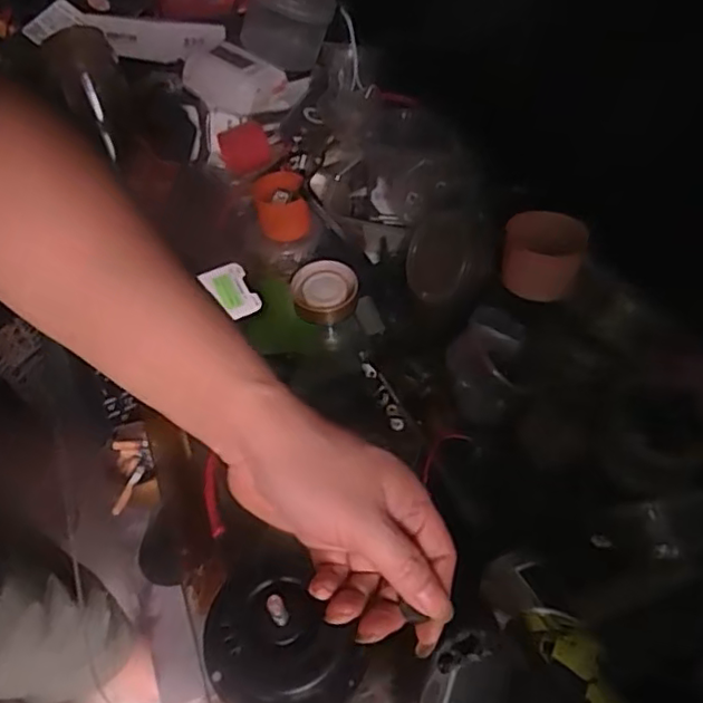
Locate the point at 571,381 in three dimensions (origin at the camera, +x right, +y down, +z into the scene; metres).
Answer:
(0.171, 0.023, 0.525)

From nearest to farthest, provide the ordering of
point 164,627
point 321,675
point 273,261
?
point 321,675 → point 164,627 → point 273,261

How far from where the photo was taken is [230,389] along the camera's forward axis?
0.348m

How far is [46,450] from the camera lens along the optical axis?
1.288 m

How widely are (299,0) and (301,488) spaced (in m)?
0.512

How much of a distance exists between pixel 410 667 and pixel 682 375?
0.961 ft

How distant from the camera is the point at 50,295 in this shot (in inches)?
14.24

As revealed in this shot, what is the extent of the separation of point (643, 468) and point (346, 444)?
9.99 inches

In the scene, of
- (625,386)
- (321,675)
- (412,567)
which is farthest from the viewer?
(625,386)

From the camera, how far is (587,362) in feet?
1.733

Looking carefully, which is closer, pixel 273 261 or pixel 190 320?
pixel 190 320

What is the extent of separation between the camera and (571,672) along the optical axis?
1.365 ft

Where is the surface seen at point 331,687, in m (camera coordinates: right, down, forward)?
(-0.012, 0.209, 0.420)

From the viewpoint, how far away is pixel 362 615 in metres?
0.358

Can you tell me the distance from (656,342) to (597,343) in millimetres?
44

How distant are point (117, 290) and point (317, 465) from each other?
140mm

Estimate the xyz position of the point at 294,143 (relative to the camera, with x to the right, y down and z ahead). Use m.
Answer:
(-0.059, -0.213, 0.693)

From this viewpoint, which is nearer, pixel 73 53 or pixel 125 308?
pixel 125 308

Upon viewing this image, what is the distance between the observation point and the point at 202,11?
807mm

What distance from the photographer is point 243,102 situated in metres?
0.680

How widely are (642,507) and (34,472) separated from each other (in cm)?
113.0

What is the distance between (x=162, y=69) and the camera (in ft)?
2.455

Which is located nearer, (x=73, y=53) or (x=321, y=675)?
(x=321, y=675)
